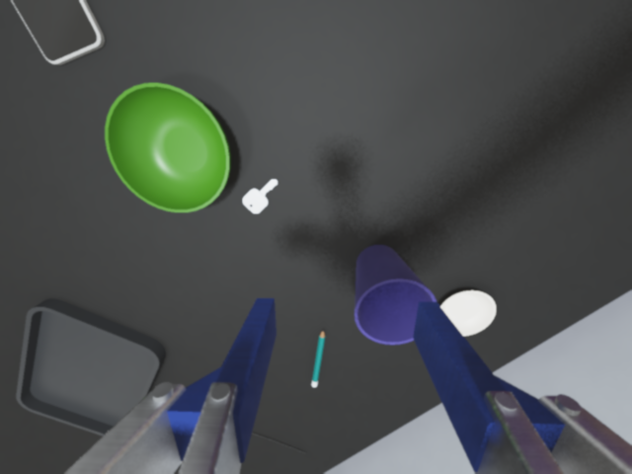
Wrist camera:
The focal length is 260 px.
**Question:** quick check: the cup at (387, 301) left or right of the tool tip
**Answer:** right

**Question:** sideways offset the bowl at (167, 147) vs gripper
**Answer:** left 7.6 inches

**Question:** which way in the cam pic up or down so the jaws face the bowl at (167, 147)
**Answer:** up

**Question:** What is the separation between the fingertips and the pencil at (318, 358)?
**Answer:** 13.7 inches

**Question:** I need to center on the bowl at (470, 311). Shift left or right?
**Answer:** right

**Question:** sideways offset the key at (258, 197) vs gripper
**Answer:** left 3.6 inches

**Question:** Gripper-frame vertical error to the key at (258, 197)?
**Answer:** up 0.2 inches

**Question:** Are my fingertips within 4.2 inches of the spot at (296, 76)? (Y/N)
**Answer:** N

